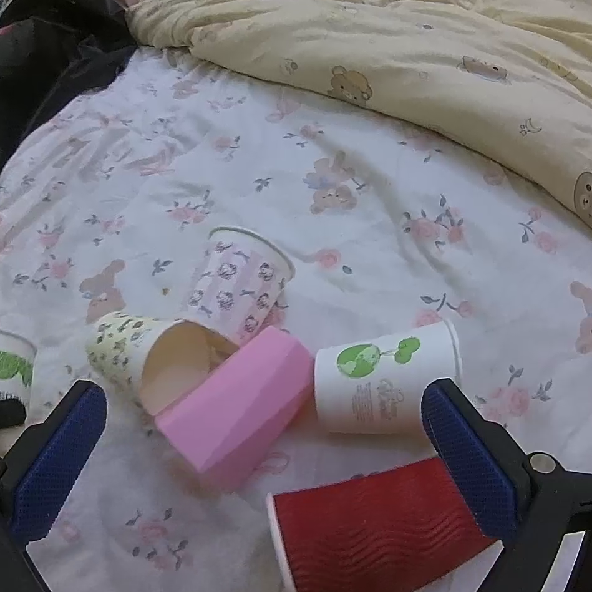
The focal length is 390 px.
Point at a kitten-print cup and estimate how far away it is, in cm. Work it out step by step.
Position in the image: (239, 282)
Edge pixels: (212, 328), (261, 236)
Apparent span = sqrt((261 - 212)**2 + (328 - 236)**2) = 104 px
Actual span ~ 7.0 cm
Distance from the camera = focal length * actual span / apparent span = 390 * 7.0 / 104 = 26.2 cm
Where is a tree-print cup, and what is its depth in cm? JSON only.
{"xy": [370, 383], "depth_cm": 19.5}
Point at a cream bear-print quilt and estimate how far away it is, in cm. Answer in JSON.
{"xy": [547, 57], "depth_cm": 31.0}
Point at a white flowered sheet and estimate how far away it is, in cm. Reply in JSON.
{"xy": [402, 229], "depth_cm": 30.9}
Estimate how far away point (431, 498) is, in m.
0.144
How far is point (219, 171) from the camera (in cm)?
41.8
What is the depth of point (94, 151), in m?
0.493
